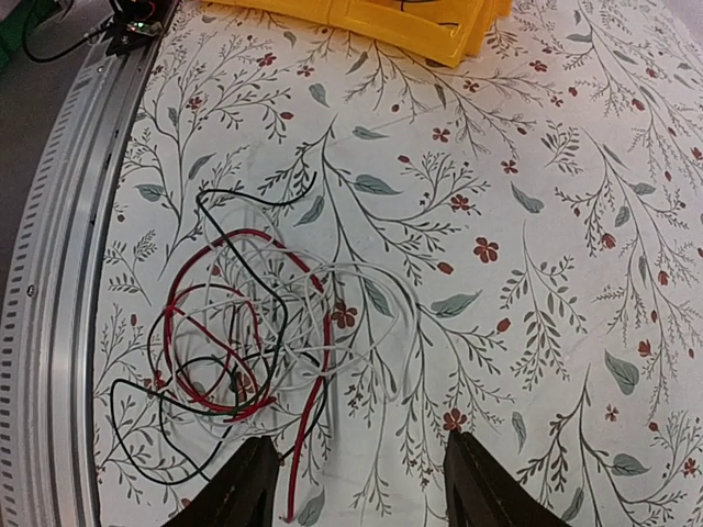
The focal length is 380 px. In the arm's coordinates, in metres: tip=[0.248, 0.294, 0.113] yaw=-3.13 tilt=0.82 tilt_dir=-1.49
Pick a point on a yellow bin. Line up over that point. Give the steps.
Yellow bin: pixel (441, 30)
Spot straight below the gripper: (372, 427)
Gap right in the picture ≈ 0.066 m
Gap up in the picture ≈ 0.262 m
Picture right, in the arm's axes = (cos(yaw), sin(yaw)) = (cos(-3.13), sin(-3.13)) = (-1.000, -0.012)
Picture up, in the arm's axes = (-sin(yaw), cos(yaw)) = (0.012, -1.000)
Move = gap right · picture right + gap up · picture up = 0.066 · (-1.000, -0.012) + 0.262 · (0.012, -1.000) = (-0.063, -0.263) m
New position = tip + move = (0.248, 0.294) + (-0.063, -0.263) = (0.185, 0.031) m
Distance to move = √((-0.063)² + (-0.263)²) = 0.270 m
Lined up before the move (within 0.02 m)? 0.270 ≥ 0.02, so no
